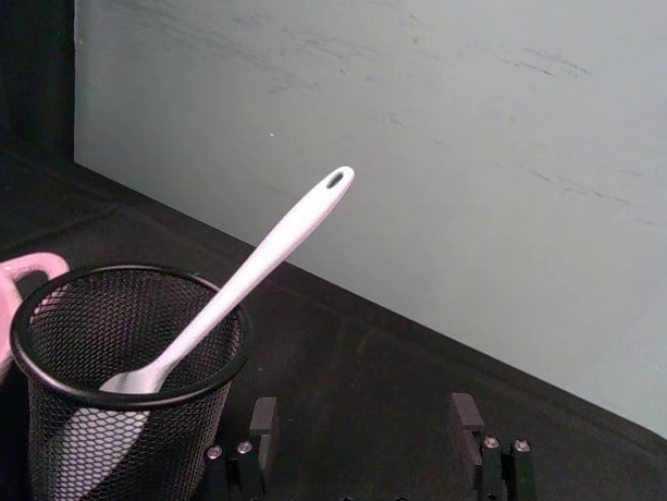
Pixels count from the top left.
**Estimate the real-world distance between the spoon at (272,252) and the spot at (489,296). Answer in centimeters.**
about 60.0 cm

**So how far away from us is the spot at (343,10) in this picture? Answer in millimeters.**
about 625 mm

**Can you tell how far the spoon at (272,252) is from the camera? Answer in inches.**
about 7.7 in

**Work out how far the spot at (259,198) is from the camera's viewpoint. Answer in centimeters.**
about 77.9 cm

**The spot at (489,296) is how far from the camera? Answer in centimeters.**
about 71.7 cm

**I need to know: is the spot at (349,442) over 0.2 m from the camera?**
yep

